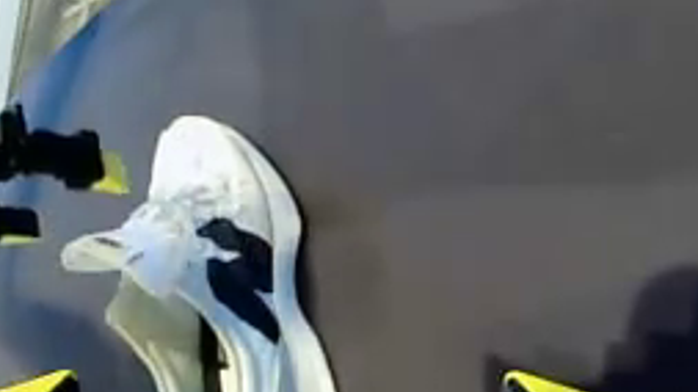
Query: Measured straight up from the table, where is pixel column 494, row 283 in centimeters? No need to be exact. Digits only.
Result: 0
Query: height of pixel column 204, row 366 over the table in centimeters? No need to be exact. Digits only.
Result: 5
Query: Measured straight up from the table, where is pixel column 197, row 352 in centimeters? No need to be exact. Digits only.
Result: 6
